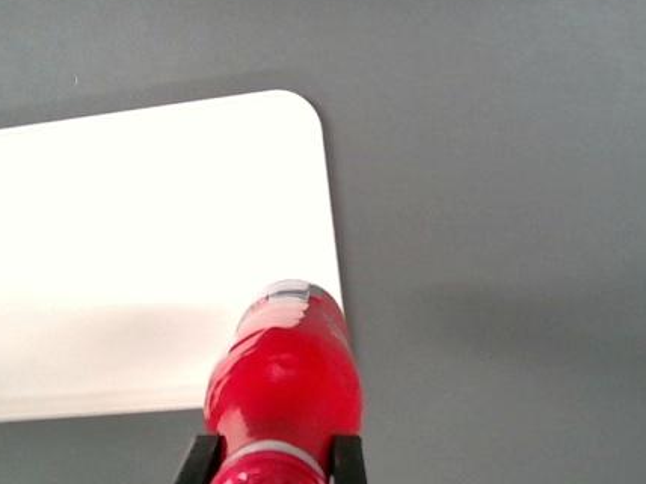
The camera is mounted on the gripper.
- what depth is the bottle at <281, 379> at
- 0.158 metres
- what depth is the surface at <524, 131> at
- 0.471 metres
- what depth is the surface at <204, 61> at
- 0.473 metres
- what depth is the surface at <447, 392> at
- 0.513 metres
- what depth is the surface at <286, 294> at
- 0.231 metres
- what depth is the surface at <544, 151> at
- 0.473 metres
